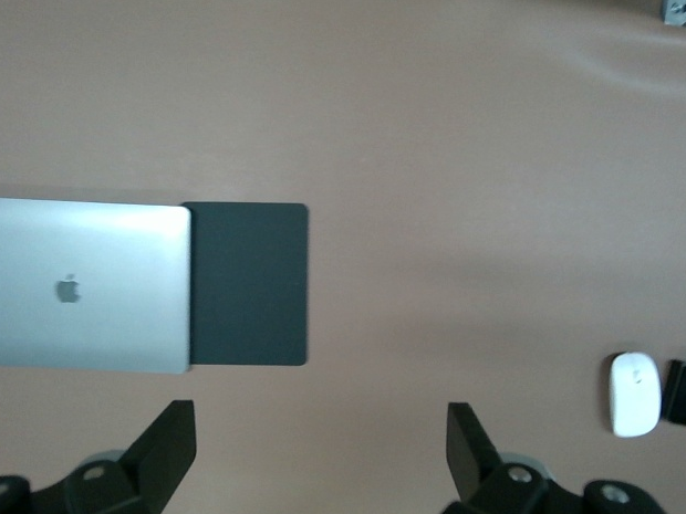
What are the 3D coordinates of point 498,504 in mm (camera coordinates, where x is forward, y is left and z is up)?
(91, -34, -54)

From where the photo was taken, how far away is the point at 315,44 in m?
0.52

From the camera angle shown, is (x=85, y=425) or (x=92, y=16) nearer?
(x=92, y=16)

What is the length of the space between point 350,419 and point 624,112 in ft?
1.73

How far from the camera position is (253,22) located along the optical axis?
1.711ft

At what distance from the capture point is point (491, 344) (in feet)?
1.81

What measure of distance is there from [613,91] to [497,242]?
238 millimetres

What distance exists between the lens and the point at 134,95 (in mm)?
526

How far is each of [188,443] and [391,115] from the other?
1.531 feet

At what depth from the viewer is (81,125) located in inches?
20.79

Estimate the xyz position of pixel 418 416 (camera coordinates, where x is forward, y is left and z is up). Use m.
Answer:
(0.559, -0.100, -0.210)

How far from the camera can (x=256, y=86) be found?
1.728ft

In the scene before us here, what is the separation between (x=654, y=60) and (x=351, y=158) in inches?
15.66

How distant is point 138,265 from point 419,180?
366 mm

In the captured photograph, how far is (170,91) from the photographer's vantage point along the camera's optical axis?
526mm

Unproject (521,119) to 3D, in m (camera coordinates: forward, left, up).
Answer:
(0.533, -0.223, 0.171)

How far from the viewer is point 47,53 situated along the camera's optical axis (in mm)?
522

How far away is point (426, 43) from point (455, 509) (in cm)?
54.6

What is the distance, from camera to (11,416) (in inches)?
21.75
